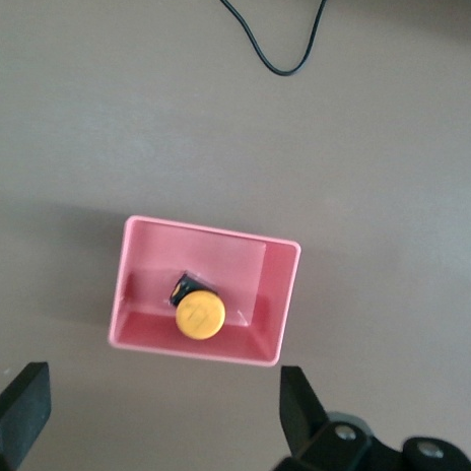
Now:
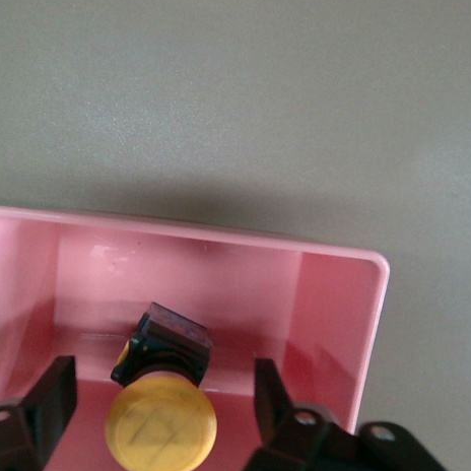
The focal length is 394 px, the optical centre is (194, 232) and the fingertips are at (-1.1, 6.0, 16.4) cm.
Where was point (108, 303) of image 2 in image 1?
[162, 270]
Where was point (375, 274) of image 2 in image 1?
[294, 252]
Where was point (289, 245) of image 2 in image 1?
[257, 237]
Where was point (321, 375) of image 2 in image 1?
[271, 308]
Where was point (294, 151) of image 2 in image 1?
[263, 193]
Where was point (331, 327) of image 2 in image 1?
[276, 282]
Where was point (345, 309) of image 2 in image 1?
[282, 271]
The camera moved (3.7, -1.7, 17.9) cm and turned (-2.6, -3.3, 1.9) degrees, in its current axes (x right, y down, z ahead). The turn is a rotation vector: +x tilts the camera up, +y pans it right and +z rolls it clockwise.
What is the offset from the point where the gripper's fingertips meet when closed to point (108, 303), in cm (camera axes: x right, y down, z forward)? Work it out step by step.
Match in image 1: (162, 270)
Lens distortion: small
Without the rotation = (162, 270) rotated by (2.6, 3.3, -1.9) degrees = (186, 253)
Shift in x = 186 - 108 = 78 px
Pixels from centre = 186 - 194 = -8 px
Depth = (focal length * move right - pixels from centre * move ahead) / shift = (394 * 3.7 - (-8) * 17.9) / 78 = (1457.8 - (-143.2)) / 78 = 1601 / 78 = 20.5 cm
Right of the camera = (x - centre x) * depth / focal length = (108 - 194) * 20.5 / 394 = -4.5 cm
Down from the camera = (y - centre y) * depth / focal length = (303 - 232) * 20.5 / 394 = 3.7 cm
Offset = (right, down, depth) - fingertips = (-4.5, 3.7, 20.5) - (-1.1, 6.0, 16.4) = (-3.4, -2.3, 4.1) cm
Is that point where the fingertips would close? no
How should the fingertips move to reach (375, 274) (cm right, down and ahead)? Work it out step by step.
Match in image 1: (294, 252)
Lens distortion: small
Without the rotation = (294, 252) rotated by (2.6, 3.3, -1.9) degrees = (319, 231)
Shift in x = 319 - 375 = -56 px
Pixels from centre = 319 - 194 = 125 px
Depth = (focal length * move right - pixels from centre * move ahead) / shift = (394 * 3.7 - 125 * 17.9) / (-56) = (1457.8 - 2237.5) / (-56) = -779.7 / (-56) = 13.9 cm
Right of the camera = (x - centre x) * depth / focal length = (375 - 194) * 13.9 / 394 = 6.4 cm
Down from the camera = (y - centre y) * depth / focal length = (274 - 232) * 13.9 / 394 = 1.5 cm
Offset = (right, down, depth) - fingertips = (6.4, 1.5, 13.9) - (-1.1, 6.0, 16.4) = (7.5, -4.5, -2.5) cm
Is that point where the fingertips would close? no
